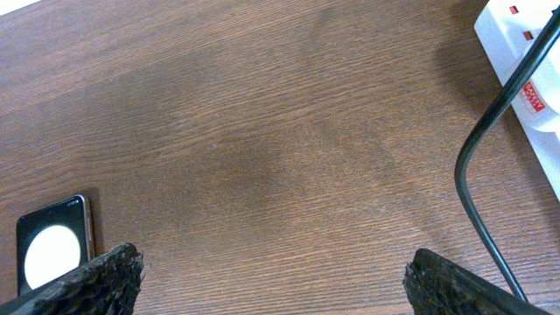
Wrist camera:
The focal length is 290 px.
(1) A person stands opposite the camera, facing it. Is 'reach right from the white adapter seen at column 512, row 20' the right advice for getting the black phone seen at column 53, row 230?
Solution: yes
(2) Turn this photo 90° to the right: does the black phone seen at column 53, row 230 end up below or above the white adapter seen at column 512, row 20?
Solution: above
